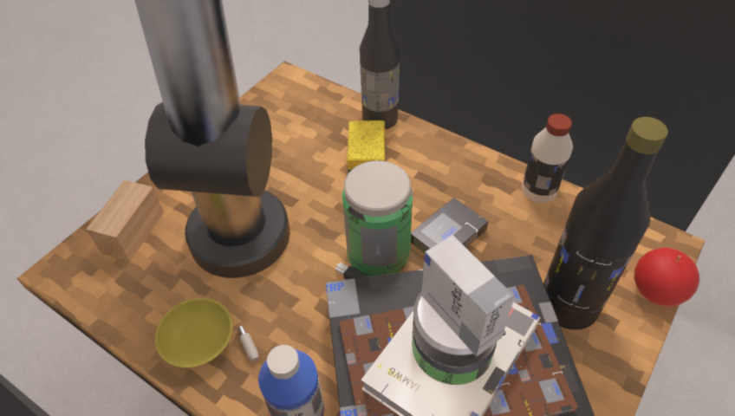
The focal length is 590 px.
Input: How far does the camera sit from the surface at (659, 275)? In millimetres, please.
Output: around 711 mm
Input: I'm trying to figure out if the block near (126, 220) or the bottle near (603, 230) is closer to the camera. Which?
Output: the bottle
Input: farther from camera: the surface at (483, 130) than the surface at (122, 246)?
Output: yes
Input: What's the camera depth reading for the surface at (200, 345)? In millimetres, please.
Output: around 728 mm
